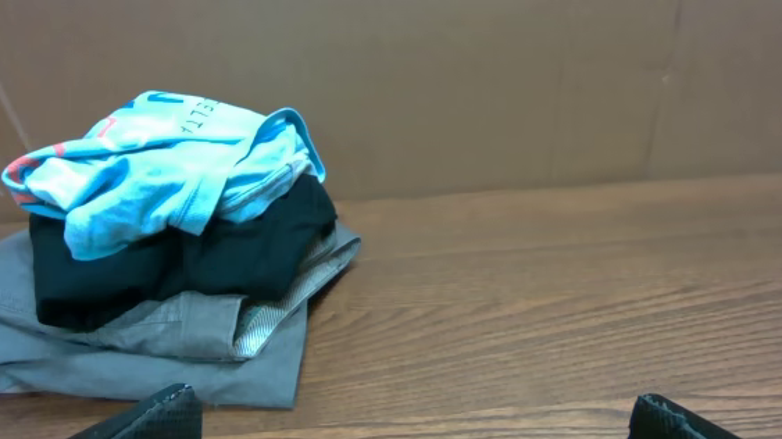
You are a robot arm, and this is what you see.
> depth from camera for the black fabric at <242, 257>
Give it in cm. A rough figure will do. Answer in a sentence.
The camera depth at the black fabric at <242, 257> is 32 cm.
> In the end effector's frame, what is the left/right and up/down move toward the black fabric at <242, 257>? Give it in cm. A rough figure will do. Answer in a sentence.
It's 13 cm left and 7 cm down in the gripper's frame.
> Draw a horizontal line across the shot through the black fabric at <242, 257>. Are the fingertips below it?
Yes.
